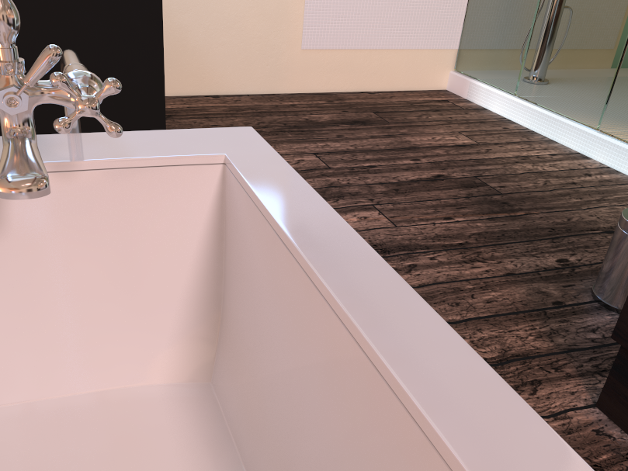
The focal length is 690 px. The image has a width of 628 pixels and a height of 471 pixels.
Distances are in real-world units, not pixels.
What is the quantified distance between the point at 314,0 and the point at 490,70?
1138 mm

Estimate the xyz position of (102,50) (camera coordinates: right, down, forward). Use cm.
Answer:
(-82, -71, 266)

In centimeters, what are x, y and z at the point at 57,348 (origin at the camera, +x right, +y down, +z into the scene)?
(-41, 18, 108)

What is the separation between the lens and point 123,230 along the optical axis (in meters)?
1.07

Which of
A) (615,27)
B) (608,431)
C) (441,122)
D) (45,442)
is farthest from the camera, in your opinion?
(441,122)

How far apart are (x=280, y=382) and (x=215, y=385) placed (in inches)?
10.7

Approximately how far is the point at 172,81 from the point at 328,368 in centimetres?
345

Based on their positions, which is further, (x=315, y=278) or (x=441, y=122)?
(x=441, y=122)

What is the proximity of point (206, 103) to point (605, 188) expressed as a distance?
83.6 inches

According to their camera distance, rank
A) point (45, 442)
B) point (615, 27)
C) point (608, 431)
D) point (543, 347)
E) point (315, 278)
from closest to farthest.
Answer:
1. point (315, 278)
2. point (45, 442)
3. point (608, 431)
4. point (543, 347)
5. point (615, 27)

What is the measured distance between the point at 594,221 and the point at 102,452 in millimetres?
2246

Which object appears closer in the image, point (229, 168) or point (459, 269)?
point (229, 168)

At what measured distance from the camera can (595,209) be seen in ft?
9.29

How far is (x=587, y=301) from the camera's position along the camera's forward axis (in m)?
2.12

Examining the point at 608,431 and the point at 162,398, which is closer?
the point at 162,398

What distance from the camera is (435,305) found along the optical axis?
6.66ft

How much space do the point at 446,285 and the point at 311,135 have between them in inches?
60.7

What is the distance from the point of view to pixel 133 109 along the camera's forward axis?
2806 millimetres

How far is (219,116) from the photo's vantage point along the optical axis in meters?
3.67

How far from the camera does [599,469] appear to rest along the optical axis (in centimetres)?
147

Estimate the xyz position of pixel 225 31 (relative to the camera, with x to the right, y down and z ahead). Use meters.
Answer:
(-0.50, -1.15, 3.92)

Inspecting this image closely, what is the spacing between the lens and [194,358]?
1153 mm

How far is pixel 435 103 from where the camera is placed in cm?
425
